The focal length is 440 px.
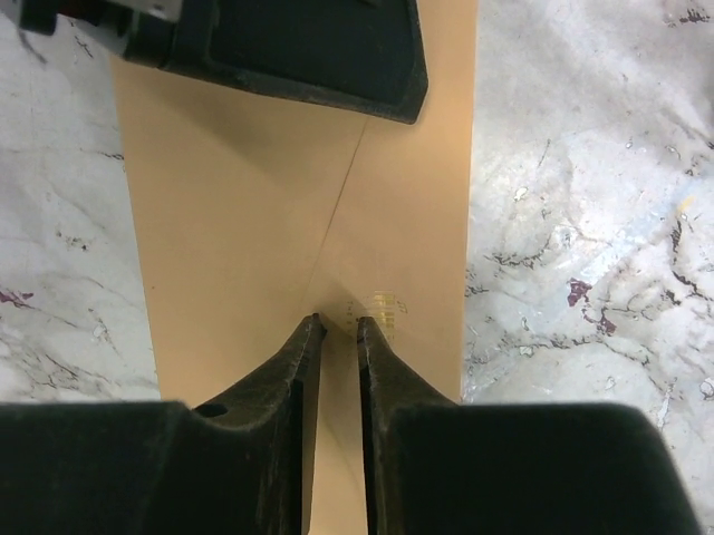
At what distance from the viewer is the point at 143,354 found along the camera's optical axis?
6.32 inches

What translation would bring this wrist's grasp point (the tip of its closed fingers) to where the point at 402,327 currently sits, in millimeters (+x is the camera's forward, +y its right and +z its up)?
(2, 20, 0)

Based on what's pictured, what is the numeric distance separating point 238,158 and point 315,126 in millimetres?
27

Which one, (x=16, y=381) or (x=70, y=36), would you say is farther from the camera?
(x=16, y=381)

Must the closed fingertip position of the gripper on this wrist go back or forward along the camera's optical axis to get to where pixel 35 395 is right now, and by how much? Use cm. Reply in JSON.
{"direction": "forward", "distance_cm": 1.9}

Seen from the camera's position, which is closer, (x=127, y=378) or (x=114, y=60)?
(x=114, y=60)

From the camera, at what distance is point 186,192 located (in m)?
0.14

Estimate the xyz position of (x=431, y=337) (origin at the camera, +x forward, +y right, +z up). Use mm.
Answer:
(152, 24, -23)

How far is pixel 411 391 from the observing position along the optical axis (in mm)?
83

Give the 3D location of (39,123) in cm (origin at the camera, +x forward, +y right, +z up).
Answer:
(14.1, -10.4, 4.8)

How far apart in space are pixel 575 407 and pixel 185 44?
0.212ft

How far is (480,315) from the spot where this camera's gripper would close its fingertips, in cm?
4.7

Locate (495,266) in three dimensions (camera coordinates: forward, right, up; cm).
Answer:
(14.6, 4.5, 0.1)

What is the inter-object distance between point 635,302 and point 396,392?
0.353 feet

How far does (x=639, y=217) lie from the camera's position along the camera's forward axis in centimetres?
13.9

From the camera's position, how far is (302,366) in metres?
0.10

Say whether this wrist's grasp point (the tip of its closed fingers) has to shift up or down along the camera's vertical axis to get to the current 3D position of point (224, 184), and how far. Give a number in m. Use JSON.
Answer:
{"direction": "up", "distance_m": 0.047}

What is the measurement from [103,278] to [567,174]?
0.16 metres

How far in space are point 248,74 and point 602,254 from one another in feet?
0.41

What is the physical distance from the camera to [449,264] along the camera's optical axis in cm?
14.6

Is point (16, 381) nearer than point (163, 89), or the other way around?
point (163, 89)

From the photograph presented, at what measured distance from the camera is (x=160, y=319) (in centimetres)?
15.5

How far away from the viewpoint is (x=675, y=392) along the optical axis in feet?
0.51

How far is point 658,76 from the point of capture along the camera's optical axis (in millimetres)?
128
